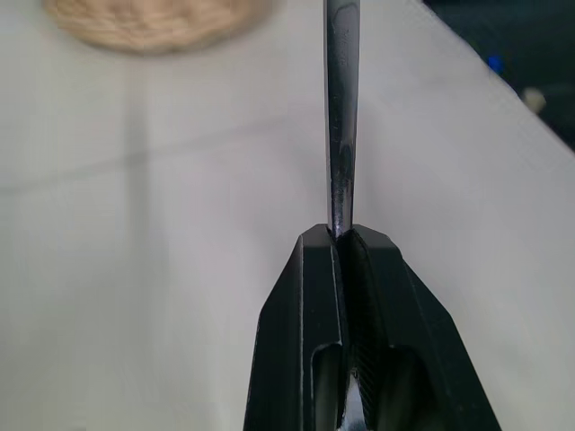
<question>Could you tell me how far apart point <146, 42> and point <181, 13> really are? [centimetres] Just the number.</question>
<answer>3.7</answer>
<question>Is point <146, 42> at a shallower depth than point <399, 302>?</question>
<answer>No.</answer>
<question>what depth is the metal spoon at pixel <342, 107> at
[centimetres] Just the number.</question>
<answer>8.0</answer>
<question>Which one is closer to the lens, point <181, 13> or point <269, 325>, in this image?</question>
<answer>point <269, 325></answer>
<question>Verify: point <273, 298> has smaller depth from the camera than point <219, 134>.</question>
<answer>Yes.</answer>
<question>Check whether the distance from the camera to point <172, 227> is below 31cm.</question>
<answer>Yes.</answer>
